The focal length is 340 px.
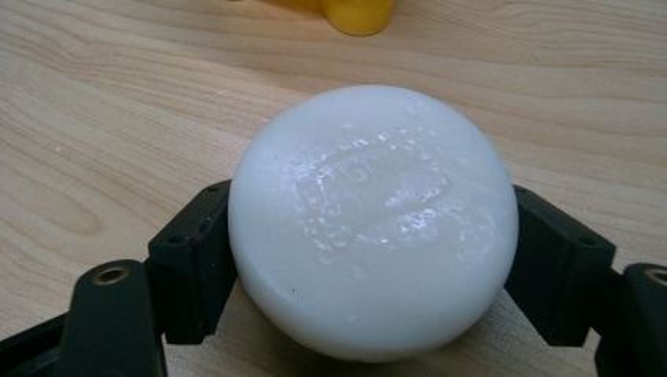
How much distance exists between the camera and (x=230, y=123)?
0.125m

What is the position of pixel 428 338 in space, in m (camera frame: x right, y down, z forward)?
(0.017, 0.027, 0.061)

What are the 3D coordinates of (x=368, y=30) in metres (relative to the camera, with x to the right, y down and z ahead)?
(0.015, -0.066, 0.143)

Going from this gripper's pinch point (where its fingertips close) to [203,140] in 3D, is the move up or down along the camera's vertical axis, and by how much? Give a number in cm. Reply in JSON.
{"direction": "up", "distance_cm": 2.4}

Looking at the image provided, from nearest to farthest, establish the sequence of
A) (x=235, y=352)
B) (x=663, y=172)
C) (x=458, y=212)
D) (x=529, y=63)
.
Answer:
(x=458, y=212), (x=235, y=352), (x=663, y=172), (x=529, y=63)

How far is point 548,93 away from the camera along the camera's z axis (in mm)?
131

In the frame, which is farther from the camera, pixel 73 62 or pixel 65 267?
pixel 73 62

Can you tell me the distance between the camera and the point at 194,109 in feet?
0.420

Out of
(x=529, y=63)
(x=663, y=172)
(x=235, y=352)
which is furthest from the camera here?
(x=529, y=63)

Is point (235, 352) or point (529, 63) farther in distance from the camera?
point (529, 63)

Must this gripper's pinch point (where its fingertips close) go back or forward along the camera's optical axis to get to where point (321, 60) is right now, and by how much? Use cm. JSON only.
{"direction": "forward", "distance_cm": 2.6}

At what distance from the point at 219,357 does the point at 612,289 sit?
9.2 centimetres

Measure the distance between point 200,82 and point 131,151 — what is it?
1.46 inches

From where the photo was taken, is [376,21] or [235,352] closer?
[235,352]

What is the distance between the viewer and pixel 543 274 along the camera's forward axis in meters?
0.072

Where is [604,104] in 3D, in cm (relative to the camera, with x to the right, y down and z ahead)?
(10.3, -3.2, 12.9)

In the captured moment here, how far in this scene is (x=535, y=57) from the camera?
14.0 cm

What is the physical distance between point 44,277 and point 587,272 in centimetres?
14.0

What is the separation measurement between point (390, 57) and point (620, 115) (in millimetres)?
89

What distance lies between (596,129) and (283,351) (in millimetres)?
132

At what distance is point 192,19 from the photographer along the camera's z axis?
0.150 m

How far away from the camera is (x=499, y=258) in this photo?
0.216 ft

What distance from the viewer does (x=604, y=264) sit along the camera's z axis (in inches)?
2.52

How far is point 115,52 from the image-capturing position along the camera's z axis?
141mm

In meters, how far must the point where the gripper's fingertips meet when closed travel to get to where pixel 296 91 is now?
0.053

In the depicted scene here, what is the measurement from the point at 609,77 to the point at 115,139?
191 millimetres

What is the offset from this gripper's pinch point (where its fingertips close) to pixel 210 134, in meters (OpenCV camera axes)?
(-0.053, -0.026, 0.011)
